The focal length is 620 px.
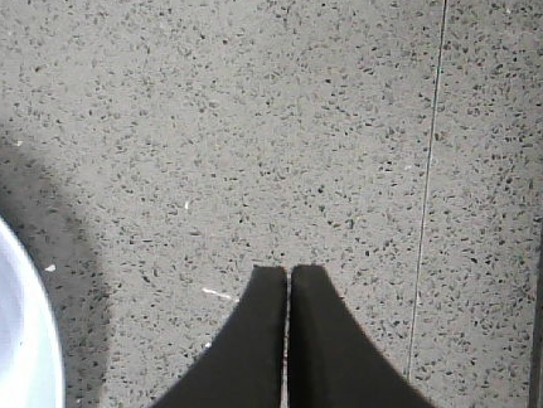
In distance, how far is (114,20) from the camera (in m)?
0.293

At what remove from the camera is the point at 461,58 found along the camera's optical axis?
0.943ft

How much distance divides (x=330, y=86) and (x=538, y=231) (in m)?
0.116

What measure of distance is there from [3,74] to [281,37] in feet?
0.432

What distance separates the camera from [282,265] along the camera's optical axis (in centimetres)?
28.7

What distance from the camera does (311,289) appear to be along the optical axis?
10.6 centimetres

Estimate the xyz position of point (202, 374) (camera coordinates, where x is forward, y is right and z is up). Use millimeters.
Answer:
(81, -9, -21)

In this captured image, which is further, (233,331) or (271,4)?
(271,4)

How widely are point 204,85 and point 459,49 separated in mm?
121

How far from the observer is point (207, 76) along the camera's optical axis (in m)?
0.291

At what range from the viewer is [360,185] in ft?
0.942

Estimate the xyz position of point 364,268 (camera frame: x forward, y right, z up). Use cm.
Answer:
(28.6, 4.3, -3.0)

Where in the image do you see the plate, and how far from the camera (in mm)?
(0, 353), 283 mm

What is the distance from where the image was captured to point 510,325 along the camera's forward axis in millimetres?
284

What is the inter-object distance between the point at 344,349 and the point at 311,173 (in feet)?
0.669

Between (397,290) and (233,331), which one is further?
(397,290)

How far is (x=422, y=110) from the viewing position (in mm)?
287
